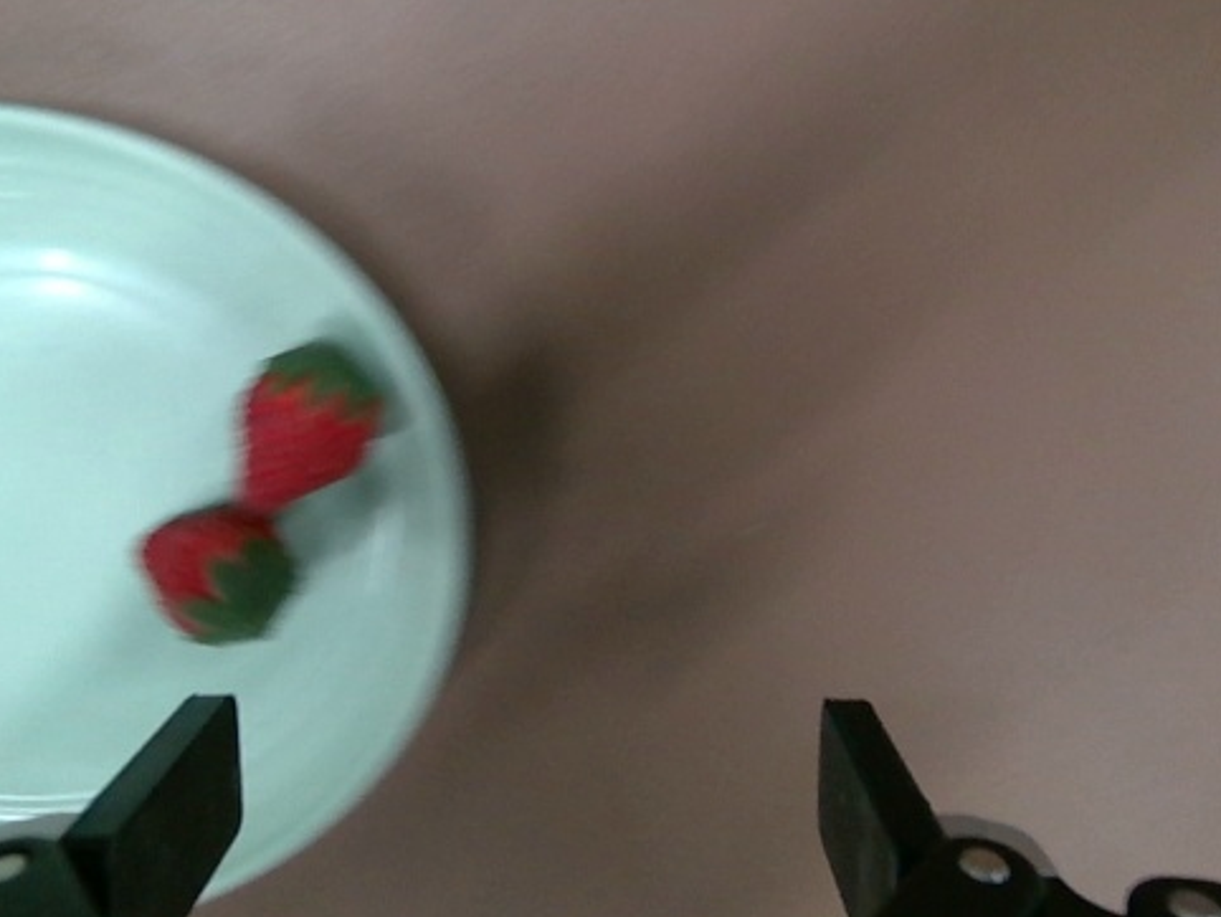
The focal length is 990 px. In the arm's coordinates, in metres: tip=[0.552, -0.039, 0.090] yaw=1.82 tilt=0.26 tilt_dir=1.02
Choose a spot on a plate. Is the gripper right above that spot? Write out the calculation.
Plate: at (34, 300)
Where the gripper would land: (488, 488)
Gap right in the image ≈ -0.100 m
Gap up in the image ≈ 0.057 m
Image right, in the arm's axes = (cos(yaw), sin(yaw)) = (cos(1.82), sin(1.82)) = (-0.247, 0.969)
Image up, in the arm's axes = (-sin(yaw), cos(yaw)) = (-0.969, -0.247)
Move = gap right × image right + gap up × image up = -0.100 × (-0.247, 0.969) + 0.057 × (-0.969, -0.247) = (-0.031, -0.111) m
Goal = tip + move = (0.552, -0.039) + (-0.031, -0.111) = (0.521, -0.150) m
Distance to move = √((-0.031)² + (-0.111)²) = 0.115 m
Lined up (within 0.02 m)? 0.115 ≥ 0.02, so no
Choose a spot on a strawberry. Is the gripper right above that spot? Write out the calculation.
Strawberry: at (315, 406)
Where the gripper would land: (488, 488)
Gap right in the image ≈ -0.038 m
Gap up in the image ≈ 0.033 m
Image right, in the arm's axes = (cos(yaw), sin(yaw)) = (cos(1.82), sin(1.82)) = (-0.247, 0.969)
Image up, in the arm's axes = (-sin(yaw), cos(yaw)) = (-0.969, -0.247)
Move = gap right × image right + gap up × image up = -0.038 × (-0.247, 0.969) + 0.033 × (-0.969, -0.247) = (-0.023, -0.045) m
Goal = tip + move = (0.552, -0.039) + (-0.023, -0.045) = (0.529, -0.084) m
Distance to move = √((-0.023)² + (-0.045)²) = 0.051 m
Lined up (within 0.02 m)? 0.051 ≥ 0.02, so no
